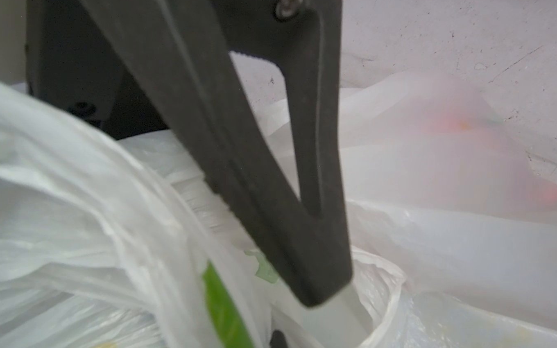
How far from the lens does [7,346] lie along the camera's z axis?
70 mm

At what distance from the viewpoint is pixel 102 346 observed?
8.1cm

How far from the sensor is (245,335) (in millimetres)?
70

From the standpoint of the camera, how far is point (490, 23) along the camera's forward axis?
290 millimetres

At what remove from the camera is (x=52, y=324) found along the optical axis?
0.074 meters

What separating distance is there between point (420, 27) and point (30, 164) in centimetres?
38.4

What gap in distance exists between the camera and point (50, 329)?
74 mm

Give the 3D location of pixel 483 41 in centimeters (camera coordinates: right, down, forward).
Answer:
(20.4, -12.2, 29.0)

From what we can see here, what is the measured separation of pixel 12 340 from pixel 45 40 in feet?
0.239

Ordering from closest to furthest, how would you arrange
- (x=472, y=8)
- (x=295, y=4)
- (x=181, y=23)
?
(x=181, y=23), (x=295, y=4), (x=472, y=8)

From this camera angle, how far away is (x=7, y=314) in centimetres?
6.8

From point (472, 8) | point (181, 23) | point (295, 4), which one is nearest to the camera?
point (181, 23)

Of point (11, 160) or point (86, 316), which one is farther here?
point (86, 316)

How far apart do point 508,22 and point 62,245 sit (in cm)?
37.9

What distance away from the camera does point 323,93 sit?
0.235 feet

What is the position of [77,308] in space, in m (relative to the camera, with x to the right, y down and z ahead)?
(-0.059, 0.037, 0.077)

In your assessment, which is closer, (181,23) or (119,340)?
(181,23)

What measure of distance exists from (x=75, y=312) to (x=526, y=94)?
35.1 centimetres

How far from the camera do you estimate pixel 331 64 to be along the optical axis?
0.075 m

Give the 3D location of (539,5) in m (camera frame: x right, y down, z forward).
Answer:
(0.238, -0.142, 0.269)

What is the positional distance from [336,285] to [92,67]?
81 mm
